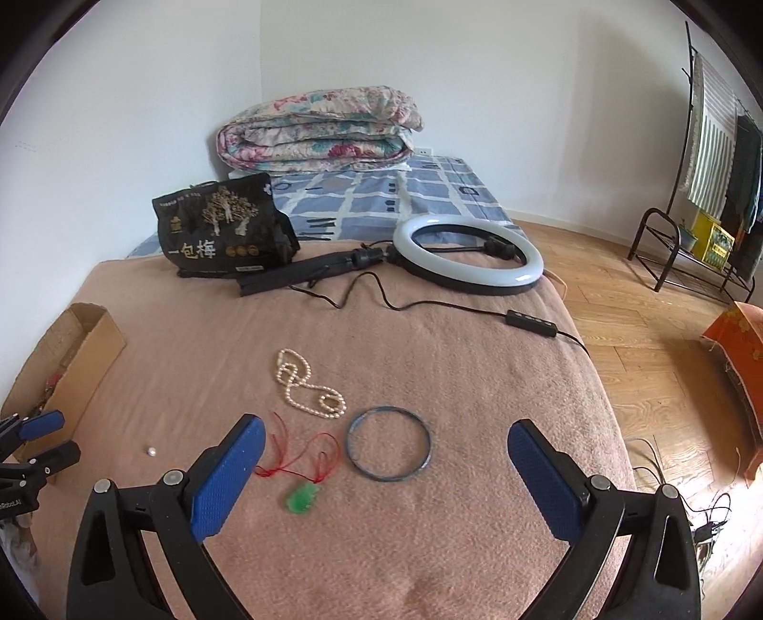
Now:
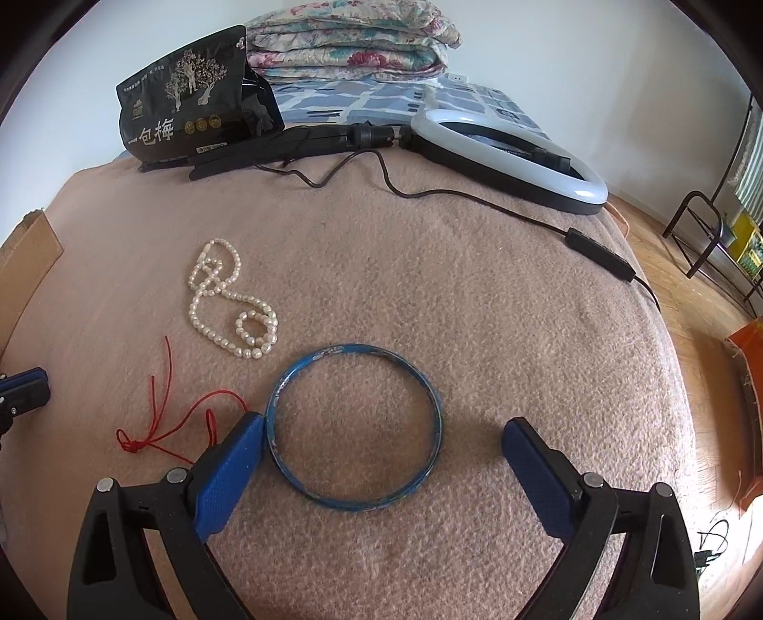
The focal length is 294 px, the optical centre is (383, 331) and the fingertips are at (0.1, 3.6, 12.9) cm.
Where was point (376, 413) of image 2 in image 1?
[402, 436]
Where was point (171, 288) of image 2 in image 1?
[264, 382]
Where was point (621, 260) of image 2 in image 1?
[545, 324]
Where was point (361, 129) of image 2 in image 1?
[360, 254]
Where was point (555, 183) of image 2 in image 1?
[498, 278]
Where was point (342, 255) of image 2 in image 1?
[369, 357]
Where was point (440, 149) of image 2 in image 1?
[416, 265]
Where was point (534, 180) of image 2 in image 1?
[481, 280]
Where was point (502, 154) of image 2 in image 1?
[458, 264]
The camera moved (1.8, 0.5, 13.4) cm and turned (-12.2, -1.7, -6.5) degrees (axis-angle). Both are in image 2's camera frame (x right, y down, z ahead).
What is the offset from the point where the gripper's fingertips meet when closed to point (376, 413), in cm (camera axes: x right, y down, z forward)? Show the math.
Same point in image 1: (402, 436)
Lens distortion: too large to triangulate
Depth: about 11.3 cm
Right of the camera: about -0.3 cm
Down from the camera: about 3.3 cm
Offset = (right, down, depth) - fingertips = (-0.3, 3.3, 11.3) - (0.1, 3.6, 12.9) = (-0.4, -0.3, -1.6) cm
Between the fingers? yes
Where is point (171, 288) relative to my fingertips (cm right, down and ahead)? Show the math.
Same point in image 1: (264, 382)
Lens distortion: too large to triangulate
Depth: about 14.4 cm
Right of the camera: about -12.9 cm
Down from the camera: about -2.6 cm
Offset = (right, down, depth) - fingertips = (-12.9, -2.6, 14.4) - (0.1, 3.6, 12.9) = (-13.0, -6.2, 1.5) cm
Between the fingers? no
